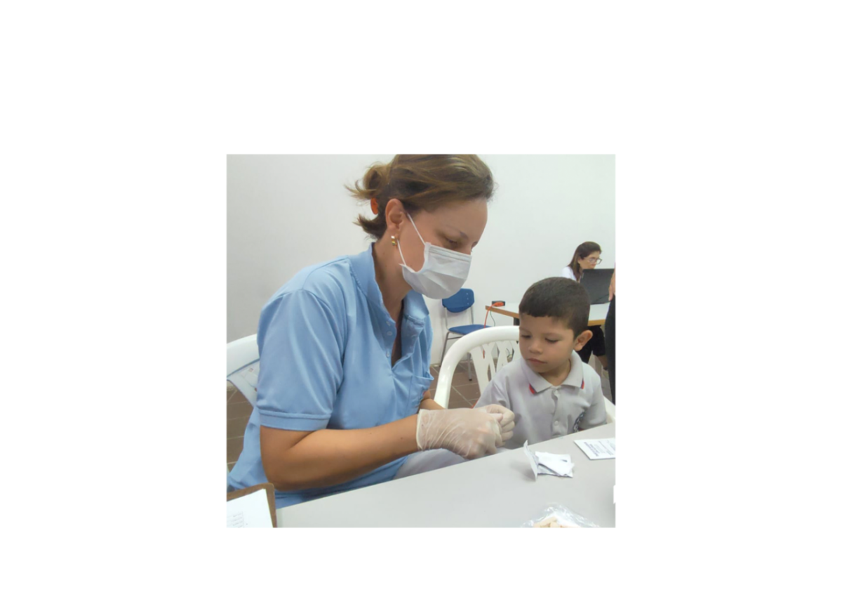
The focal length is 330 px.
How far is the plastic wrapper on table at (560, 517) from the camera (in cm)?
50.7
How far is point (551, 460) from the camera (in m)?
0.61
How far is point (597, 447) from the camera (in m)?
0.66
